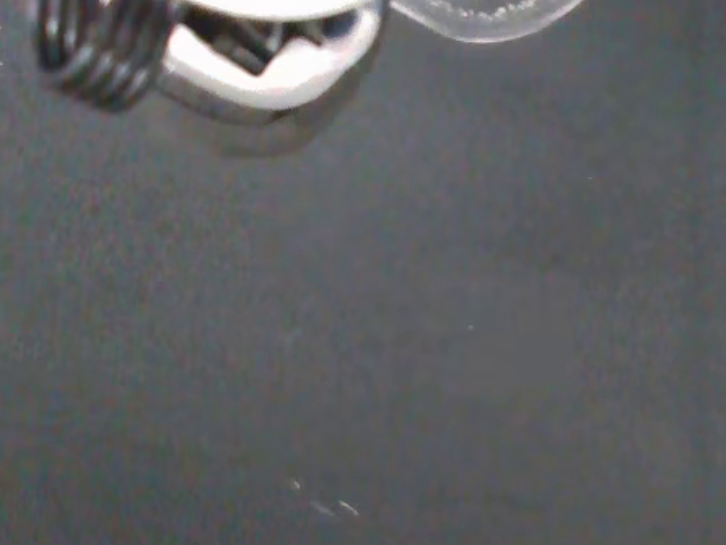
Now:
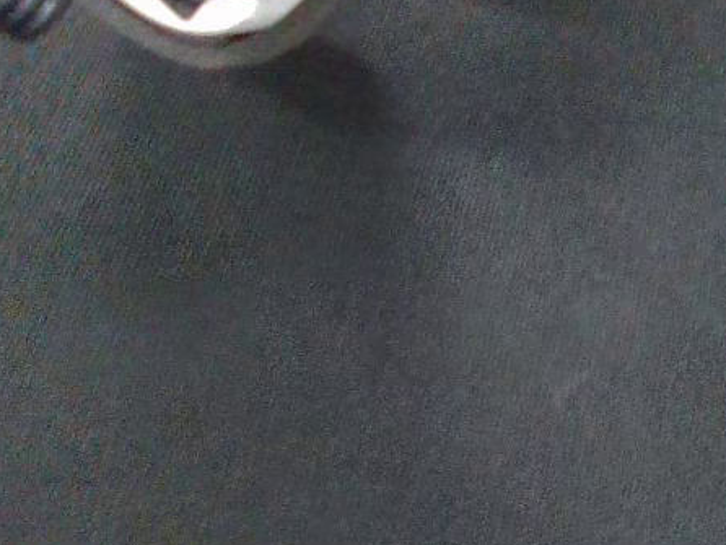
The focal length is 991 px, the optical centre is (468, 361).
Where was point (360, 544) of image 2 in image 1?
[204, 405]
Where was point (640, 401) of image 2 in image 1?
[327, 339]
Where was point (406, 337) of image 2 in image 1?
[219, 319]
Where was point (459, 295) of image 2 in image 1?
[243, 299]
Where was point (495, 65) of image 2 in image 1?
[255, 192]
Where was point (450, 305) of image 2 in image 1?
[238, 304]
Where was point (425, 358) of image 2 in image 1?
[228, 328]
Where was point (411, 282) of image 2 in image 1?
[220, 295]
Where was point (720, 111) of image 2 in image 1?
[365, 206]
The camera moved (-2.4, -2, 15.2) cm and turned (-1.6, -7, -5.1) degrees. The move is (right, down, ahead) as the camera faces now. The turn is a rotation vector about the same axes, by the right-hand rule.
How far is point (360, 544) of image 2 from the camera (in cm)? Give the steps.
Same point in image 1: (204, 405)
Lens distortion: small
With the camera's turn undone = (204, 405) rotated by (1.6, 7, 5.1) degrees = (329, 359)
Shift in y = 359 - 544 = -185 px
Pixels from centre = 359 - 361 = -2 px
Depth = (focal length * move down - pixels from centre * move ahead) / shift = (991 * (-2) - (-2) * 15.2) / (-185) = (-1982 - (-30.4)) / (-185) = -1951.6 / (-185) = 10.5 cm
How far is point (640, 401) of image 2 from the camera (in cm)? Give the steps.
Same point in image 1: (327, 339)
Lens distortion: small
With the camera's turn undone = (327, 339) rotated by (1.6, 7, 5.1) degrees = (452, 305)
Shift in x = 452 - 640 = -188 px
Pixels from centre = 452 - 468 = -16 px
Depth = (focal length * move right - pixels from centre * move ahead) / shift = (991 * (-2.4) - (-16) * 15.2) / (-188) = (-2378.4 - (-243.2)) / (-188) = -2135.2 / (-188) = 11.4 cm
